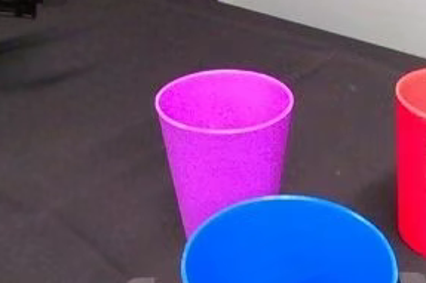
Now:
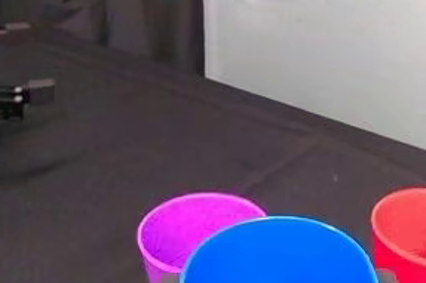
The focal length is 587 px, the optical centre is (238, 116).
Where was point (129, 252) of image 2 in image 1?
[145, 149]
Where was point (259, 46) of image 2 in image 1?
out of view
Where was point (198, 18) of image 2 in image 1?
out of view
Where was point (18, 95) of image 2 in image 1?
out of view
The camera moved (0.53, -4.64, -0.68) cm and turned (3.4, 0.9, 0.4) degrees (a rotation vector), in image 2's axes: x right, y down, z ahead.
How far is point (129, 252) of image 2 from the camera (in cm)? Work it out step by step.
Same point in image 1: (145, 149)
Lens distortion: small
Without the rotation = (145, 149) rotated by (-3.4, -0.9, -0.4) degrees = (135, 185)
Shift in y = 185 - 252 = -67 px
Pixels from centre = 185 - 116 = 69 px
Depth = (focal length × move down - pixels from centre × move ahead) / shift = (587 × (-4.64) - 69 × (-0.68)) / (-67) = (-2723.68 - (-46.92)) / (-67) = -2676.76 / (-67) = 40.0 cm
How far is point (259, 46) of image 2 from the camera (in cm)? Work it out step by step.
Same point in image 1: out of view, so can't triangulate
Estimated depth ≈ 99.5 cm
